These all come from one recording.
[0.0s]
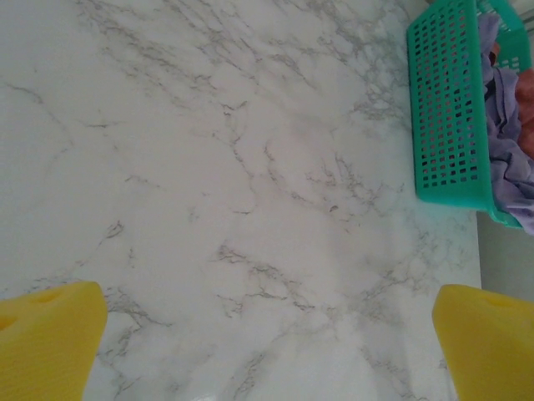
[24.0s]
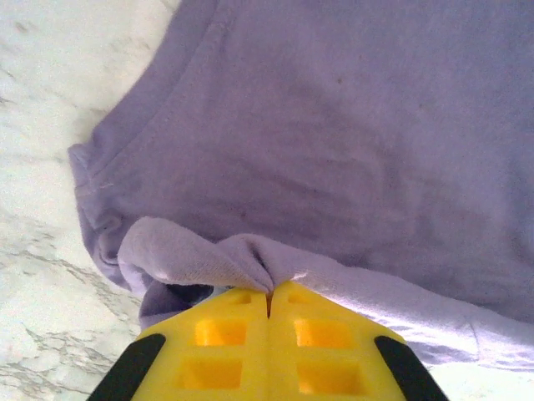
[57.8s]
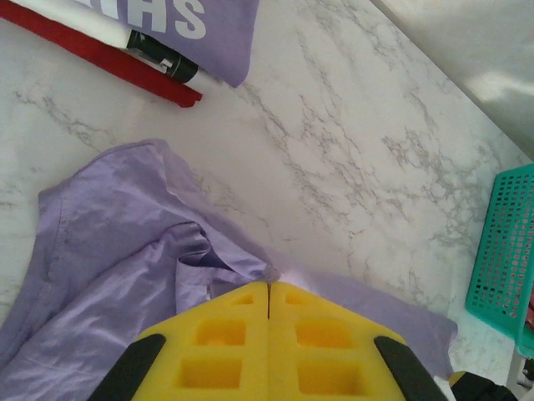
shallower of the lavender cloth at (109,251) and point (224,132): The lavender cloth at (109,251).
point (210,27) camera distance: 0.264 metres.
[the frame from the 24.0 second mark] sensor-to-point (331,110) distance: 0.160 metres.
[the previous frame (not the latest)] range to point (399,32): 0.152 metres.
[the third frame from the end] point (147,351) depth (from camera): 0.222 metres.
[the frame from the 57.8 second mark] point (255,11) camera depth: 0.290 metres.
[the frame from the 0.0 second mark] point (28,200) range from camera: 0.189 metres.
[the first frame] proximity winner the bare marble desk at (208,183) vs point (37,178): Point (37,178).
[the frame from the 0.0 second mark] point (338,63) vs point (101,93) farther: Point (338,63).
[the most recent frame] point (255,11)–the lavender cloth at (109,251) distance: 0.256 metres.
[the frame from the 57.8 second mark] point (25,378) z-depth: 0.268 metres.
